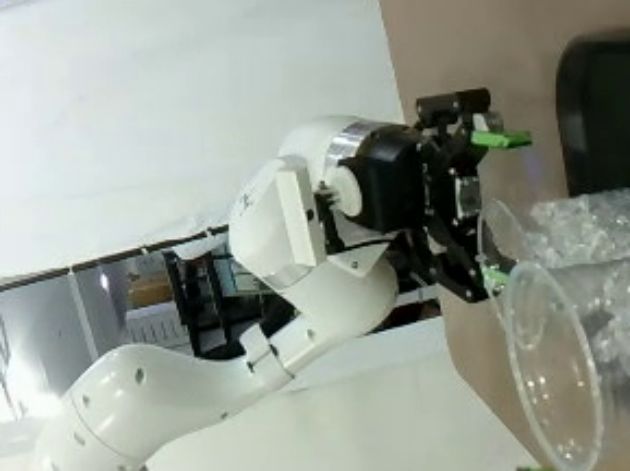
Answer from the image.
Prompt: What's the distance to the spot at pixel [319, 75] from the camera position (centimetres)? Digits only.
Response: 233

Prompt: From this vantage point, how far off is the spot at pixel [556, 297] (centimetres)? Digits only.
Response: 29

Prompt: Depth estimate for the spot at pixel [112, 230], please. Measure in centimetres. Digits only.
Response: 236

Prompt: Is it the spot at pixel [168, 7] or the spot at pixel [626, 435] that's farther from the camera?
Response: spot at pixel [168, 7]

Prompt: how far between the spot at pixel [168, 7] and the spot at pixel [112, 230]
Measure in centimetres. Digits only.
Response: 71

